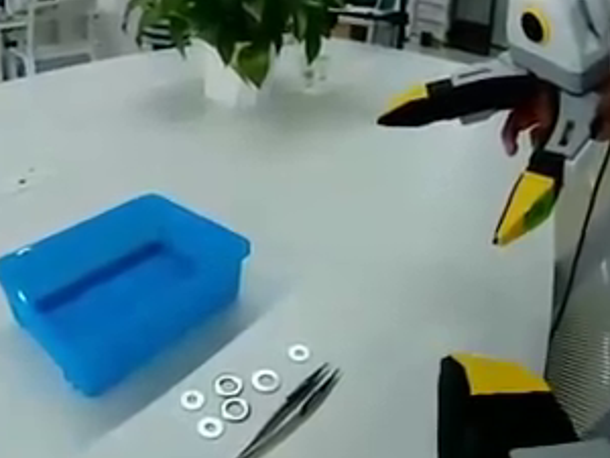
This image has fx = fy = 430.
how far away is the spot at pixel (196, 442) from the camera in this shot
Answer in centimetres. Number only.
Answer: 23.4
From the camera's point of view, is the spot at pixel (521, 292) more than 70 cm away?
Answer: no
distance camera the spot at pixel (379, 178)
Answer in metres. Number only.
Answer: 0.588
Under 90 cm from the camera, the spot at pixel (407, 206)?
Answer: yes
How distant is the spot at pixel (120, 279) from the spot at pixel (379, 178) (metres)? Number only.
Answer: 0.375
